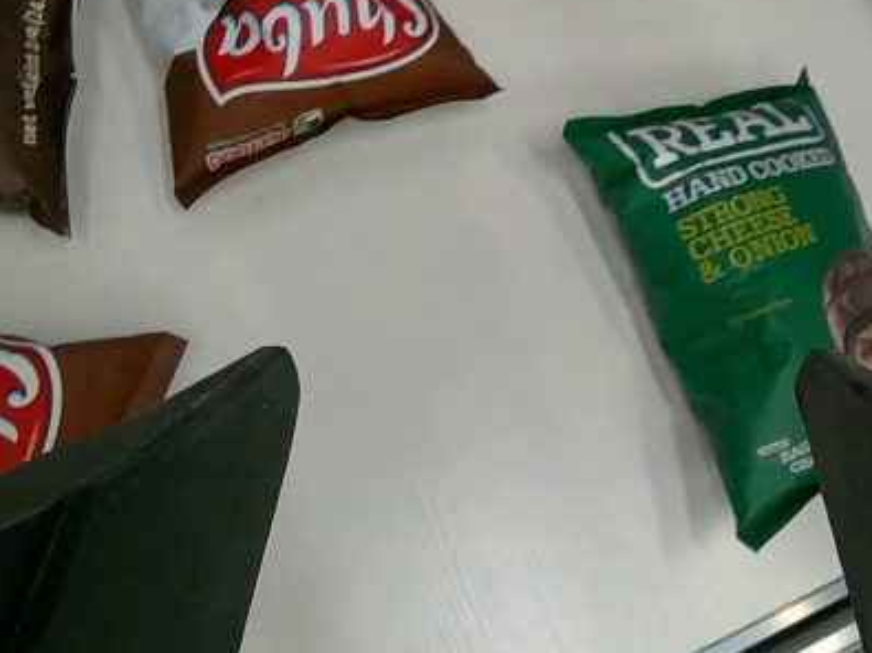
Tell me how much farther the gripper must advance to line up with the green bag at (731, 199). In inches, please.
10 inches.
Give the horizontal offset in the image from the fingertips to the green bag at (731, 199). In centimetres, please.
9 centimetres right.
